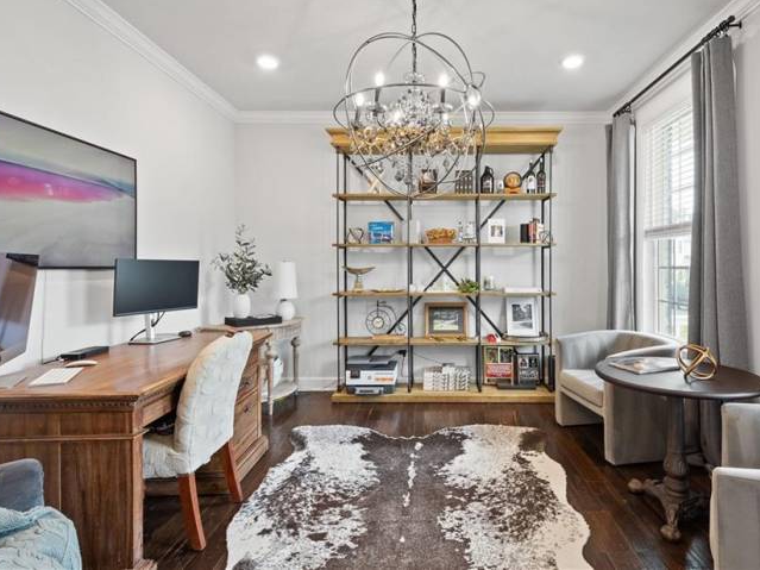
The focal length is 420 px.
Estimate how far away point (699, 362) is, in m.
2.137
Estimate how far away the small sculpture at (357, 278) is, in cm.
423.6
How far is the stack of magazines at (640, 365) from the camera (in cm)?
234.0
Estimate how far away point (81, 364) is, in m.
2.033
